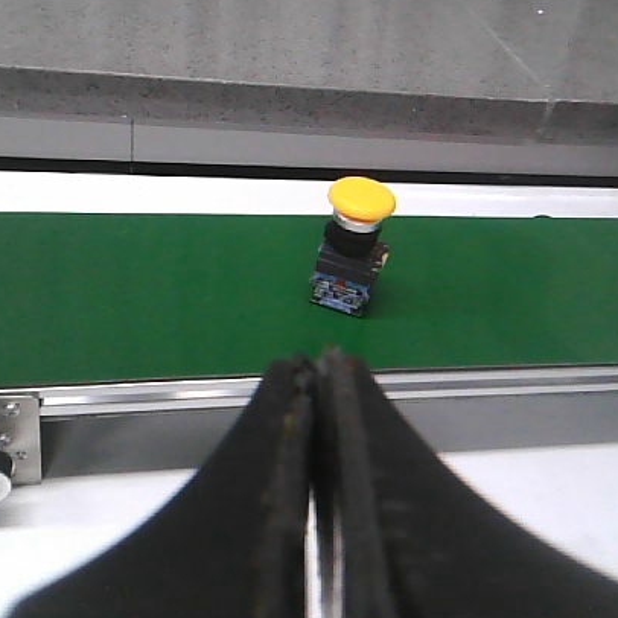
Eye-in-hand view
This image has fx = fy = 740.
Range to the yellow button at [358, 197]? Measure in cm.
It's 39.8 centimetres away.
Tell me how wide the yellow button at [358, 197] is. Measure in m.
I'd estimate 0.035 metres.
